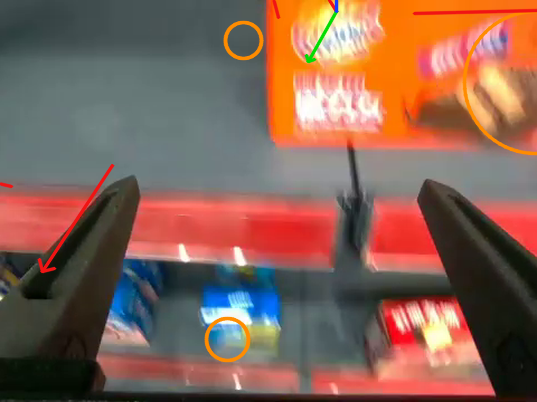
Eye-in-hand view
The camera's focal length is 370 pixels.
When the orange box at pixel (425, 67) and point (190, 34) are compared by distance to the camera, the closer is the orange box at pixel (425, 67).
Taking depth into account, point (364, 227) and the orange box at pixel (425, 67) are 9.2 centimeters apart.
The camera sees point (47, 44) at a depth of 31.6 centimeters.
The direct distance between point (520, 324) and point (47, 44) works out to 38.2 centimeters.
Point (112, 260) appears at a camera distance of 9.8 centimeters.
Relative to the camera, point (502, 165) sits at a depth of 22.2 centimeters.
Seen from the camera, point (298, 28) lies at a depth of 17.6 centimeters.
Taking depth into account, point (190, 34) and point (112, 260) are 27.7 centimeters apart.
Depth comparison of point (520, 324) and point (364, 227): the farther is point (364, 227).
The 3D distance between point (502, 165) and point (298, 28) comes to 14.6 centimeters.
